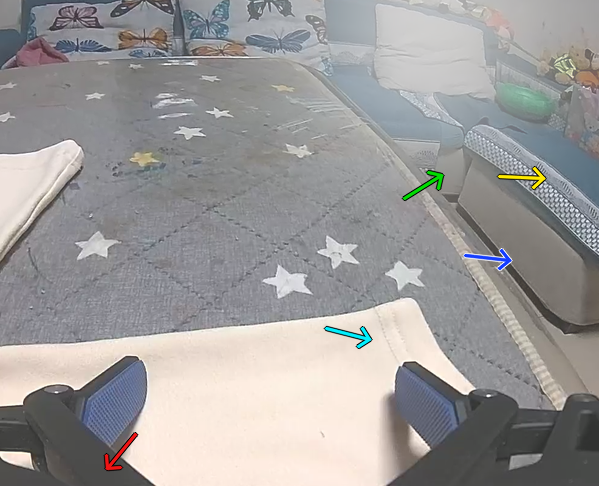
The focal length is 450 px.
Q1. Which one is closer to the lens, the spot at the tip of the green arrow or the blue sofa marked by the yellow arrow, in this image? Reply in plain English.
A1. The blue sofa marked by the yellow arrow is the nearer one.

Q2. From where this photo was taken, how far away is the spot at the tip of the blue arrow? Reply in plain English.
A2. That's 140.5cm.

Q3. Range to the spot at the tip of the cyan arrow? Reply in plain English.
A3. 19.0cm.

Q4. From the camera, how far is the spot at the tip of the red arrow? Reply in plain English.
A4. I'd say 5.9cm.

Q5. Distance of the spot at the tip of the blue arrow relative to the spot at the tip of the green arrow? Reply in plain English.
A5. Looks like 41.2cm.

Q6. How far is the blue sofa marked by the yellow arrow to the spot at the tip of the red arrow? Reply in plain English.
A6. It comes to 142.9cm.

